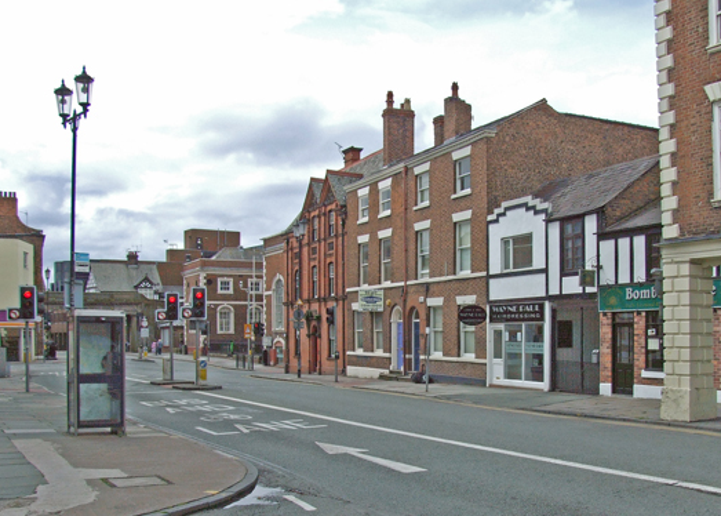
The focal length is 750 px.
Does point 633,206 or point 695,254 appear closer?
point 695,254

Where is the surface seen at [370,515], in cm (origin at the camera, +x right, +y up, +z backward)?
(10, -279, -804)

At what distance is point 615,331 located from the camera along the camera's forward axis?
23128mm

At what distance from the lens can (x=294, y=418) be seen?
17.7 metres

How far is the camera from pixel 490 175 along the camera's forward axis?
29.7 meters

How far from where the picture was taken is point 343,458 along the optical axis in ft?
38.9

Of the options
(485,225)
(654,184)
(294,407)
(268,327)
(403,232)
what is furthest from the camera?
(268,327)

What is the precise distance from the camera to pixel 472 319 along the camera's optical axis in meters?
25.5

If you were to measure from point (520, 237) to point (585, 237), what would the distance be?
360 cm

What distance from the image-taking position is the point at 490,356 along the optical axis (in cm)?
2890

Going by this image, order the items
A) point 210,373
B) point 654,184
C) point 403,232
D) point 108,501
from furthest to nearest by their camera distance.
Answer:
point 210,373 → point 403,232 → point 654,184 → point 108,501

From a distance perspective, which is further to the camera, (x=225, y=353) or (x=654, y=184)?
(x=225, y=353)

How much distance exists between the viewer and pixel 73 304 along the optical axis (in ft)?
58.7

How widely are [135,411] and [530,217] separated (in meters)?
15.0

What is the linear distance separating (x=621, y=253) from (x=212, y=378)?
2155 centimetres

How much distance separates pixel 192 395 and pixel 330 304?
738 inches

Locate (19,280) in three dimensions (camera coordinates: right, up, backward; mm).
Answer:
(-29228, -1947, -63522)

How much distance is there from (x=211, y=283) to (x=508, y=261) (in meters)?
53.6

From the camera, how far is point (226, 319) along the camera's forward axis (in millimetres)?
78800

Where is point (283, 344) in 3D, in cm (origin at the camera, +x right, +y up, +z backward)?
(-565, -630, -5448)

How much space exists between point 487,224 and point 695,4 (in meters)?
13.5

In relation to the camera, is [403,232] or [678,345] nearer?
[678,345]

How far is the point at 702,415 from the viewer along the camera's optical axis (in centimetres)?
1644
